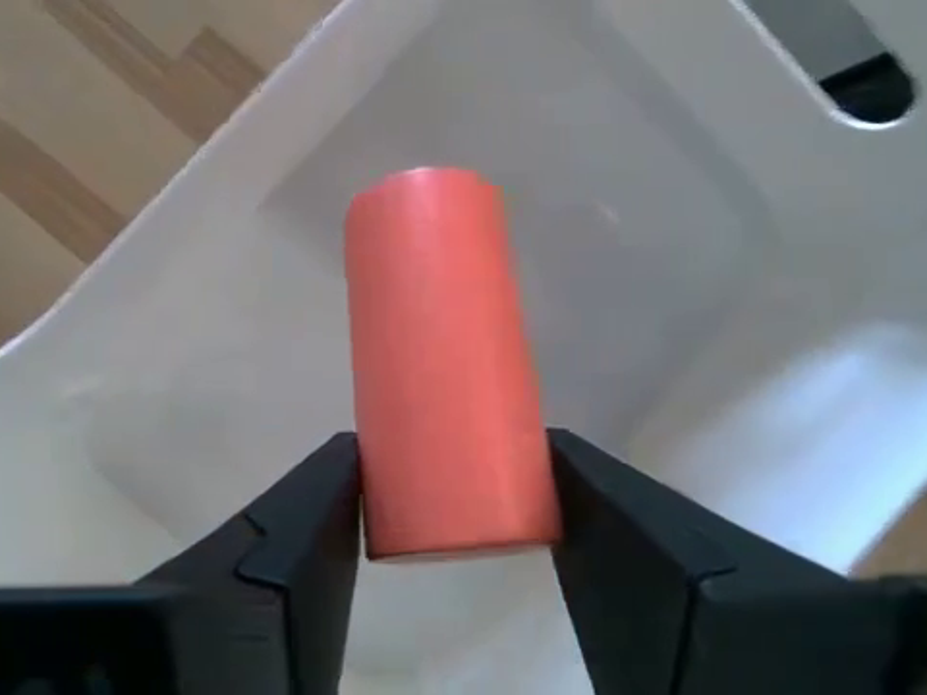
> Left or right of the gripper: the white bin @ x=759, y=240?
right
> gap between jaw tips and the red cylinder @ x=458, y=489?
2.3 cm
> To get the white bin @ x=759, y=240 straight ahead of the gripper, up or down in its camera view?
up
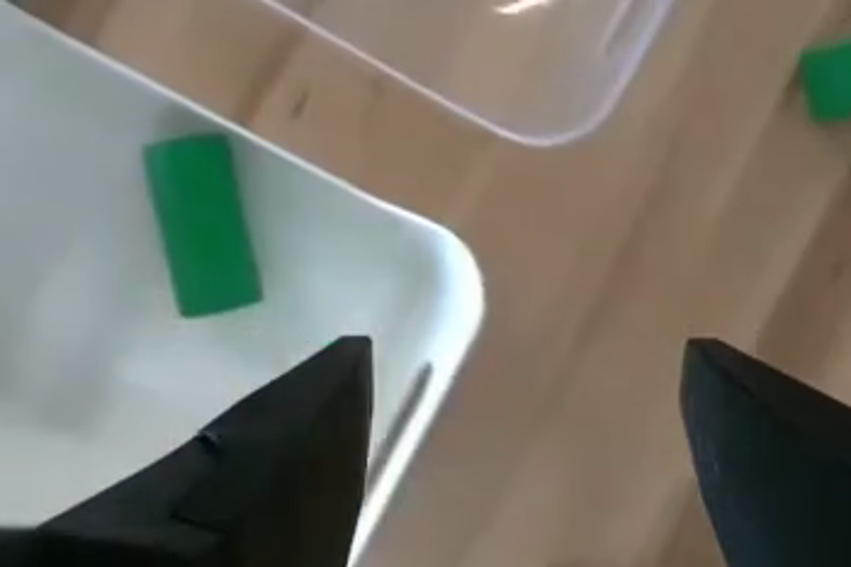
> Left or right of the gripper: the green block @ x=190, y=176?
left
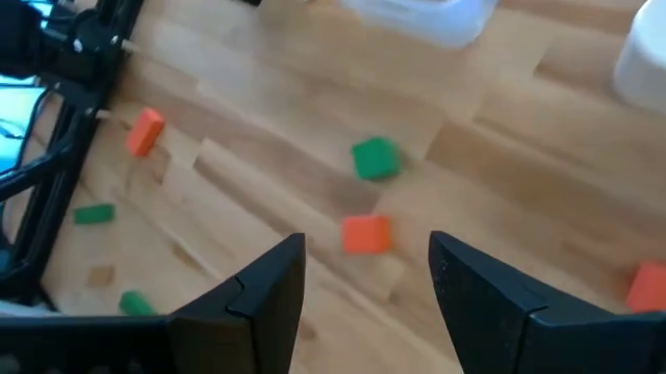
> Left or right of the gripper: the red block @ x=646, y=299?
right
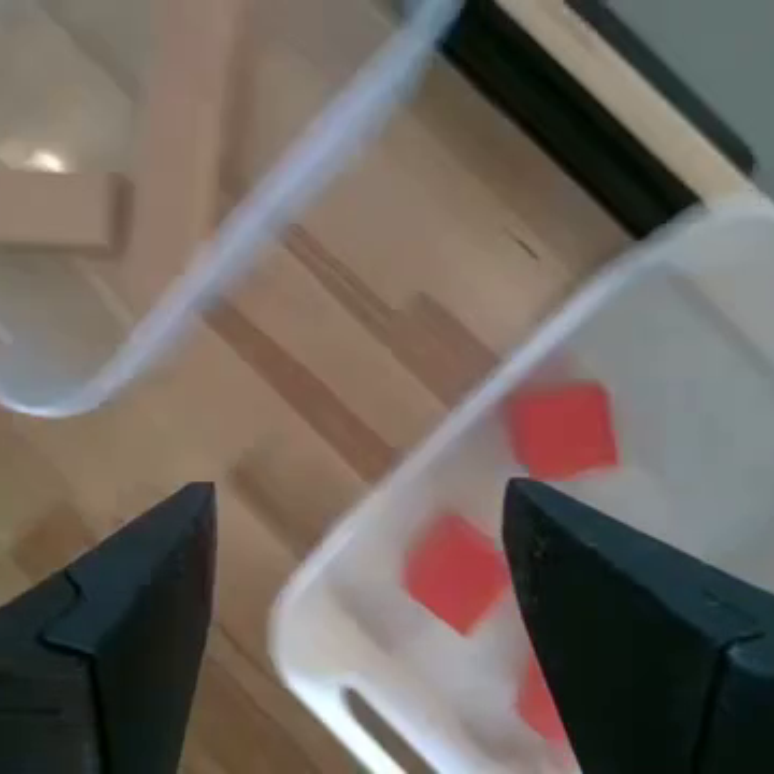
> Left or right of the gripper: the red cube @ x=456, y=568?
right
